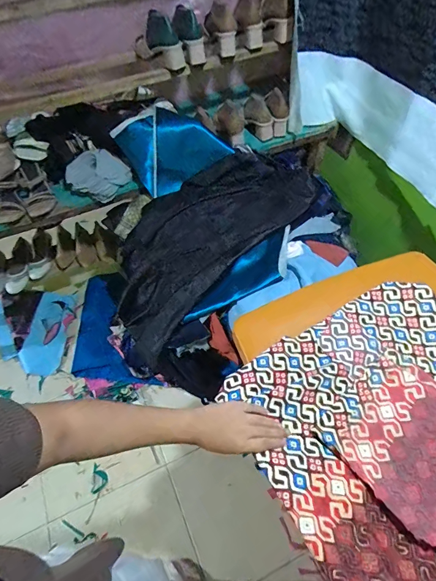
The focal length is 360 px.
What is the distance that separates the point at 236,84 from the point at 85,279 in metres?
1.060

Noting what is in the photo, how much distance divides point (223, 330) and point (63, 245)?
86.7 centimetres

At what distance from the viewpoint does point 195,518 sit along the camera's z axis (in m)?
1.108

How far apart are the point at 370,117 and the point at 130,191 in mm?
794

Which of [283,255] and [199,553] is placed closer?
[283,255]

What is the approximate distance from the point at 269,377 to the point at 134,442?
25.2 centimetres

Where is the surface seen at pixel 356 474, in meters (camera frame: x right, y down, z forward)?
(0.203, 0.271, 0.521)

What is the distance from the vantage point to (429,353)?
0.640 m

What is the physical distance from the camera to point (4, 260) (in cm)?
144.8

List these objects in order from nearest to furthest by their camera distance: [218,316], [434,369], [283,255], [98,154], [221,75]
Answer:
[434,369], [283,255], [218,316], [98,154], [221,75]

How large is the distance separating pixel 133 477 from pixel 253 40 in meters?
1.410

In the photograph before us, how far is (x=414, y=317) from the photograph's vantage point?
2.202ft

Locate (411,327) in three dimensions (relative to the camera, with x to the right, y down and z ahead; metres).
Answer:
(0.362, 0.069, 0.663)

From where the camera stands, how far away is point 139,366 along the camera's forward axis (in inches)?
53.24

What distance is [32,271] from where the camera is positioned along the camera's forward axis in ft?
4.501

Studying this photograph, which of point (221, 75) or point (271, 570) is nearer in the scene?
point (271, 570)

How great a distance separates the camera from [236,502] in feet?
3.657

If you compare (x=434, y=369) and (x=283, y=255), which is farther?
(x=283, y=255)

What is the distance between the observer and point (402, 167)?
1.069m

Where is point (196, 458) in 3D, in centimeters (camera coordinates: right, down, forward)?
(-7.3, 56.4, 118.6)

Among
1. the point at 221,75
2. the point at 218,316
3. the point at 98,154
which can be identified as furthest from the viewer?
the point at 221,75

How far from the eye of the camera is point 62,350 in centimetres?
147.5

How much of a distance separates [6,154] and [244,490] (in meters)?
1.286
